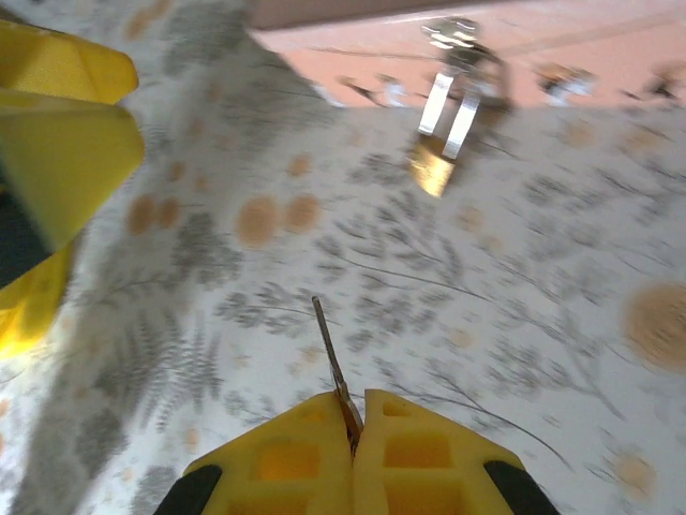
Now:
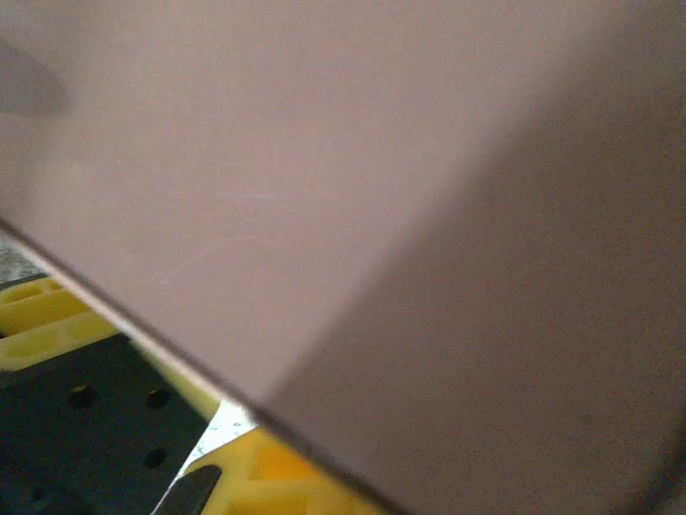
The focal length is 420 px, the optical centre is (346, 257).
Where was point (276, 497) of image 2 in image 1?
on the gripper
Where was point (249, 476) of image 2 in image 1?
on the gripper
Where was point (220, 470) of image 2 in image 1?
on the gripper
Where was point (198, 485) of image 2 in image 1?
on the gripper
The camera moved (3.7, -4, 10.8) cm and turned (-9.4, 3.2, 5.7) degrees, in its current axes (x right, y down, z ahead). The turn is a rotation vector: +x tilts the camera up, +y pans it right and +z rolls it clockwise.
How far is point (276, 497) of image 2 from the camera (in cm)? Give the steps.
Same point in image 1: it moves with the camera, so can't triangulate
Depth by eye: about 5.8 cm
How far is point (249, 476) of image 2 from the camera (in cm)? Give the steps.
Same point in image 1: it moves with the camera, so can't triangulate
Depth by eye: about 6.2 cm
